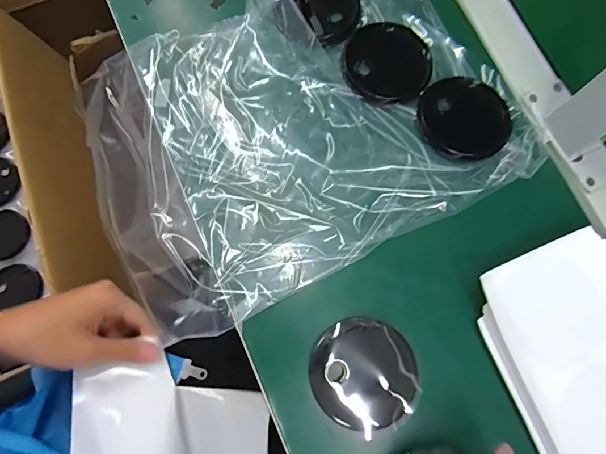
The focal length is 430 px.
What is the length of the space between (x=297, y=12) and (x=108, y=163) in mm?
216

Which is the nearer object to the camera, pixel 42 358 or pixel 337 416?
pixel 337 416

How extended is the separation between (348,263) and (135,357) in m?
0.220

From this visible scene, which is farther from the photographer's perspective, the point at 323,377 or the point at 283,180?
the point at 283,180

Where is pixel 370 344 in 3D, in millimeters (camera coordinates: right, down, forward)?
(50, 87, 319)

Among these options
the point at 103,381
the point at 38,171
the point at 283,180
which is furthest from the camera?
the point at 38,171

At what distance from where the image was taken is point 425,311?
339 millimetres

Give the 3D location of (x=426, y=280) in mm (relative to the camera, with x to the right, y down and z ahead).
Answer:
(97, 42, 338)

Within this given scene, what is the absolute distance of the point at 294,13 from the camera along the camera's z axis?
369 millimetres

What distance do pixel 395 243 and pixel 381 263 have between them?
2.0 centimetres

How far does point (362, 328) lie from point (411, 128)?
171 millimetres

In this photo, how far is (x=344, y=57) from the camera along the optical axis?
378 millimetres

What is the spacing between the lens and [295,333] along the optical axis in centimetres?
33.4

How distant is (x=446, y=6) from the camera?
39.6 centimetres

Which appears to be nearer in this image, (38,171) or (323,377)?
(323,377)

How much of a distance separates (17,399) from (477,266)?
19.06 inches

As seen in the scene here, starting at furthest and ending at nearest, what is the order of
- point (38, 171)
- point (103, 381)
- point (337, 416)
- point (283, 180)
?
point (38, 171)
point (103, 381)
point (283, 180)
point (337, 416)

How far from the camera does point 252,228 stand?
343 mm

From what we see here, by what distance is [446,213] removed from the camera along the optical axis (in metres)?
0.341

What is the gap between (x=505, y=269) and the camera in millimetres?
326

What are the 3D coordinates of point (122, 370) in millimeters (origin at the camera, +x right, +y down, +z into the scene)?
(-179, 142, 428)

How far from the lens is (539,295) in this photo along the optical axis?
1.062ft

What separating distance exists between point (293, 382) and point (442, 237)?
0.160 m
